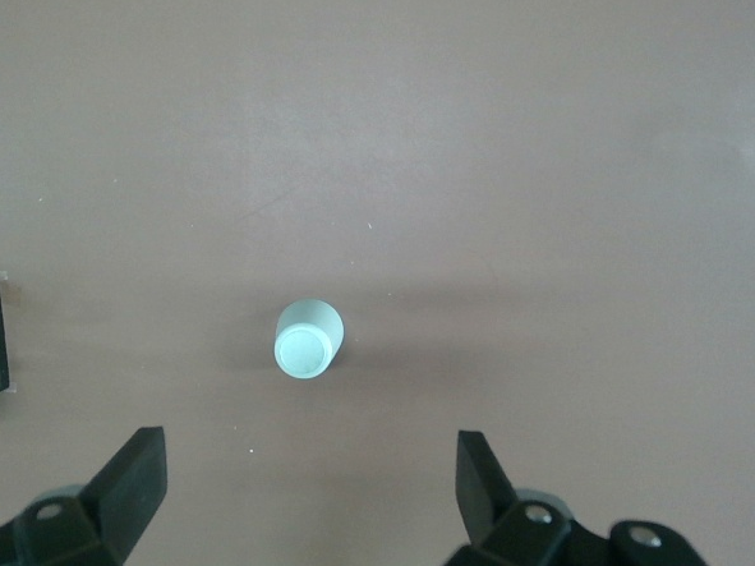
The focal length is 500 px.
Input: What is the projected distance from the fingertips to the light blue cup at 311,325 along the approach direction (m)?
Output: 0.31 metres
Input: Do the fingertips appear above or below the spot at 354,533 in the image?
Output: above
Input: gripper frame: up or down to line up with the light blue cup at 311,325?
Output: down
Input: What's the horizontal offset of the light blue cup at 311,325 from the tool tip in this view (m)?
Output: left: 0.02 metres
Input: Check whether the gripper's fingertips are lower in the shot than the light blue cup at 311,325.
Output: yes
